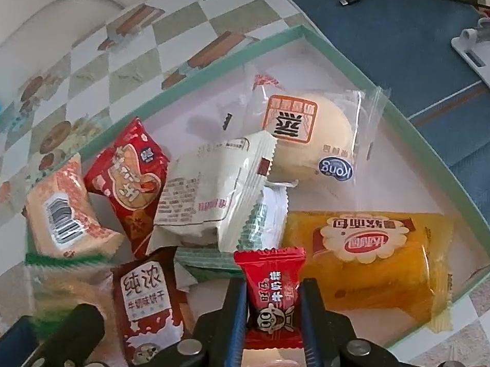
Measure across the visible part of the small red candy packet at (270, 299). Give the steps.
Physical size: about 3.7 cm
Edge pixels: (269, 249), (272, 348)
Apparent size = sqrt((272 - 269)^2 + (348 - 249)^2) = 99 px
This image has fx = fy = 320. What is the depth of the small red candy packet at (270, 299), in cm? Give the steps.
Depth = focal length * physical size / apparent size = 320 * 3.7 / 99 = 12.0 cm
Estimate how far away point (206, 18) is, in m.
0.32
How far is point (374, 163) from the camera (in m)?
0.20
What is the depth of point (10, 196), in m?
0.29
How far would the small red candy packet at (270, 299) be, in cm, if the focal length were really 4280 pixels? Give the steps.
Depth = focal length * physical size / apparent size = 4280 * 3.7 / 99 = 160.0 cm
